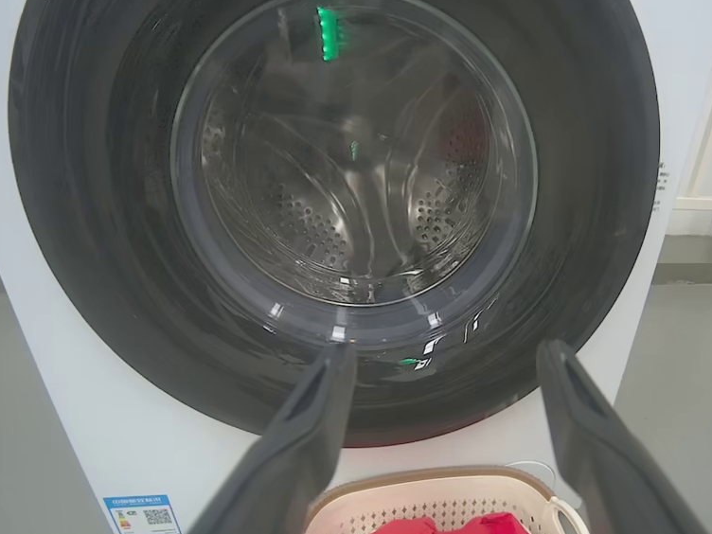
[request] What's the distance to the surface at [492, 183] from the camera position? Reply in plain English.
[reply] Maybe 16.5 inches.
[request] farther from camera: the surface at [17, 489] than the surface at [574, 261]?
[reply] Yes.
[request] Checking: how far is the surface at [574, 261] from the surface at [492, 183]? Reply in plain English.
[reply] Somewhere around 4.2 inches.
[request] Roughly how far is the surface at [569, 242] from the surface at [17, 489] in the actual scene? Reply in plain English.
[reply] The distance is about 30.1 inches.
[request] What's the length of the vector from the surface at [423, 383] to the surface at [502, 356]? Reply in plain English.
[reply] Somewhere around 3.3 inches.
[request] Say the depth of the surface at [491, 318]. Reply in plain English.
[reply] The surface at [491, 318] sits about 17.5 inches away.
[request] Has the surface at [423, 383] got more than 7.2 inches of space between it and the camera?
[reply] Yes.
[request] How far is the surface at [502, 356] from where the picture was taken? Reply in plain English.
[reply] Roughly 17.2 inches from the viewpoint.
